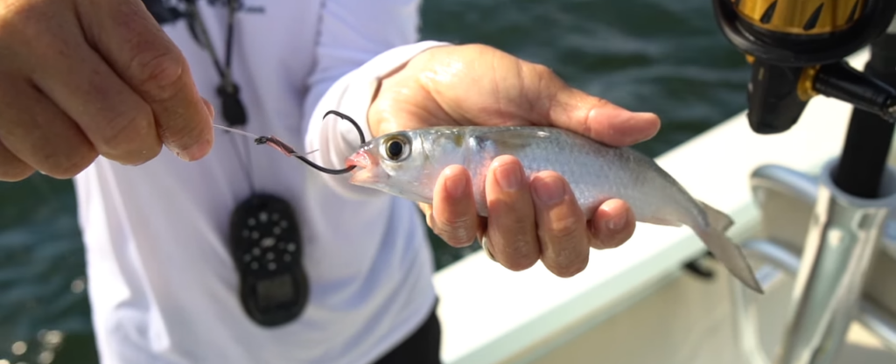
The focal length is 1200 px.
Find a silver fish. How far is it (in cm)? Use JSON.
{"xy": [535, 155], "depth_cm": 64.3}
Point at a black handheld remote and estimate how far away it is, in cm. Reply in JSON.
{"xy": [269, 259], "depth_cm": 77.0}
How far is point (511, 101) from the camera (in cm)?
67.5
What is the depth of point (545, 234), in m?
0.614
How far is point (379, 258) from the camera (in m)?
0.806
